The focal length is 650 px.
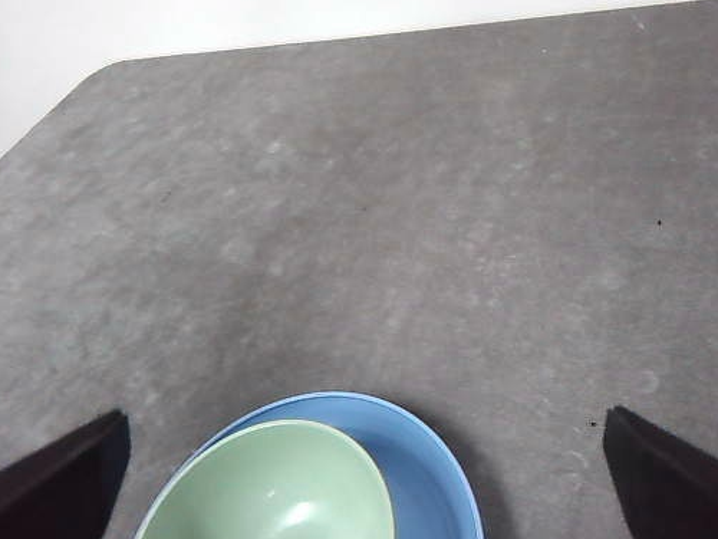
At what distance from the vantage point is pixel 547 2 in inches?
25.77

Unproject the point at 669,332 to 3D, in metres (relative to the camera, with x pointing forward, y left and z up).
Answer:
(0.378, -0.182, -0.037)

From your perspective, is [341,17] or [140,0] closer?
[341,17]

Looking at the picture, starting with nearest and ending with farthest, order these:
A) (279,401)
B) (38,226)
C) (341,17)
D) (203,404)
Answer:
(279,401) → (203,404) → (38,226) → (341,17)

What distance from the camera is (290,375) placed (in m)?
0.447

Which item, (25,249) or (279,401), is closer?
(279,401)

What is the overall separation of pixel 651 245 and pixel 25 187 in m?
0.680

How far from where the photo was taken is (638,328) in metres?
0.386

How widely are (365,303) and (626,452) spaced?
362 millimetres

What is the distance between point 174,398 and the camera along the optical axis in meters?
0.465

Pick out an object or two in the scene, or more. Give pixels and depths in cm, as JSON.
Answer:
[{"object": "bowl", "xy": [262, 528], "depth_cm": 36.4}]

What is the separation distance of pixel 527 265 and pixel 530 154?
122 mm

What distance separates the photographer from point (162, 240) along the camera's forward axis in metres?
0.605

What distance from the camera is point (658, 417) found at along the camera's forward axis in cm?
34.6

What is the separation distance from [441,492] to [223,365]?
0.646ft

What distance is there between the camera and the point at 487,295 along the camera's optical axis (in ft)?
1.444

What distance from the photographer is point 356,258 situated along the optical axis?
50.6 cm

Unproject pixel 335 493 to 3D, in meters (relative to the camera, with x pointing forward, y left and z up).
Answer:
(0.356, 0.013, -0.123)
